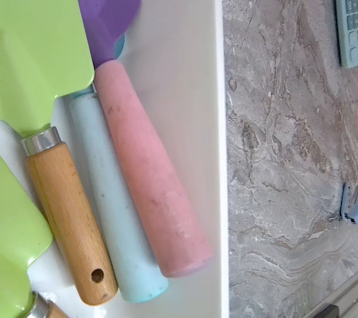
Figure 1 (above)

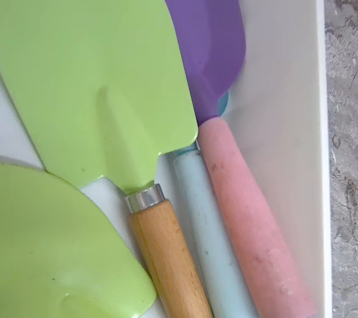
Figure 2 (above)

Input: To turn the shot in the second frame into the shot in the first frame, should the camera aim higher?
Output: No
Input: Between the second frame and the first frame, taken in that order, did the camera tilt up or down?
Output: Down
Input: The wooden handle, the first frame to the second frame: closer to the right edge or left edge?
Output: Right edge
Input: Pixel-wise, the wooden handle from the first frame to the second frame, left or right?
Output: Right
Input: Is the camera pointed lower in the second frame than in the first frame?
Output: No
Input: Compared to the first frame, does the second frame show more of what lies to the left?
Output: Yes
